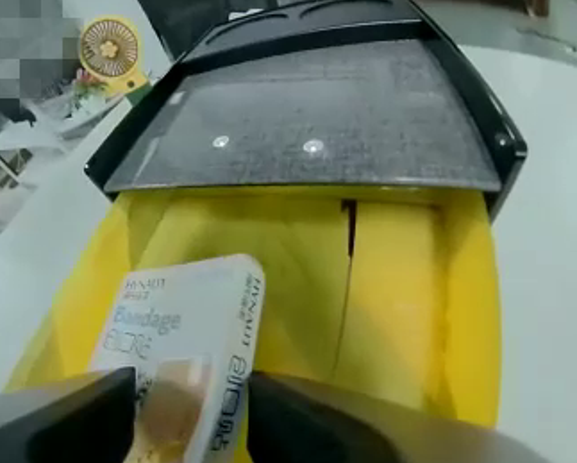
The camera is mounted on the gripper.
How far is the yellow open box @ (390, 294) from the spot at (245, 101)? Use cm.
Around 13.8 cm, point to point.
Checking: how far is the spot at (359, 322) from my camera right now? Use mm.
Around 130 mm.
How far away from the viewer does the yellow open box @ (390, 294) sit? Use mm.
136 mm or so.
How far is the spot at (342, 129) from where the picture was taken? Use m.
Roughly 0.130 m from the viewpoint.
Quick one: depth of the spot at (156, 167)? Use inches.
5.6 in from the camera.
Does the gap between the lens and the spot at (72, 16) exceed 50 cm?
yep
